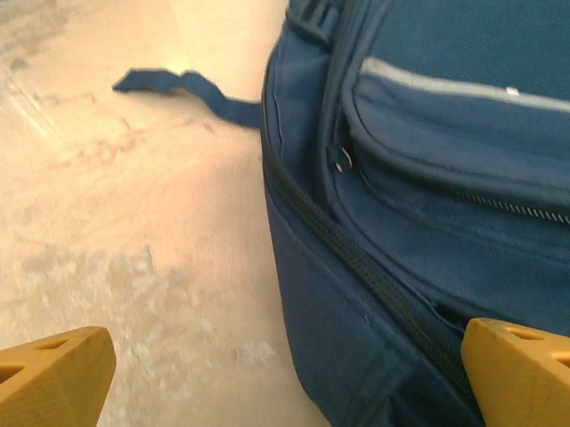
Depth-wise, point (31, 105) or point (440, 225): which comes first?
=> Point (440, 225)
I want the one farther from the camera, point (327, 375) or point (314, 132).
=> Point (314, 132)
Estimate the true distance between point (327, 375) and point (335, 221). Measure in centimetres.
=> 5.7 cm
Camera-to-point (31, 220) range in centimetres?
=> 20.5 cm
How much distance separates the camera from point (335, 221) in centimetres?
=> 13.6 cm
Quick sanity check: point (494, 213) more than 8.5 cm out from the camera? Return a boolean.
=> True
